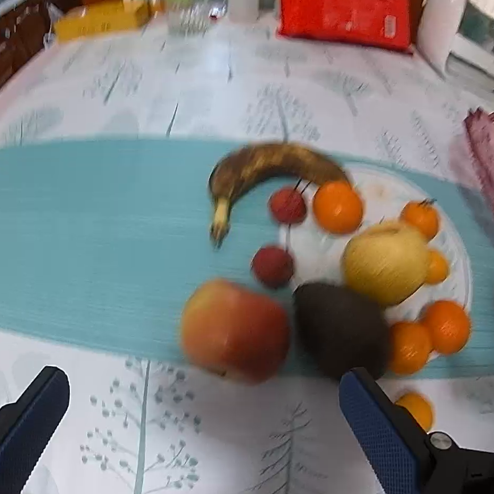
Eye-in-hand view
From the camera, which is not to the right of the other, the red-yellow apple or the yellow pear?
[1] the yellow pear
[2] the red-yellow apple
=> [2] the red-yellow apple
If I pad the canvas so the yellow tissue box located at column 110, row 16 ends up centred, which side needs no padding, right or left?
[1] right
[2] left
=> [1] right
If this photo were printed on thin paper and viewed through the back against a light, would the yellow pear appear to the right or left of the red-yellow apple?
[1] left
[2] right
=> [1] left
Would the part of the yellow tissue box located at column 110, row 16 be in the half of this photo touching the neighbouring image if the neighbour went on the left?
[1] yes
[2] no
=> [1] yes
If this photo were rotated a quarter turn anticlockwise, which part would the small orange fruit located at column 337, row 206 end up in, top or bottom?
[1] top
[2] bottom
=> [1] top
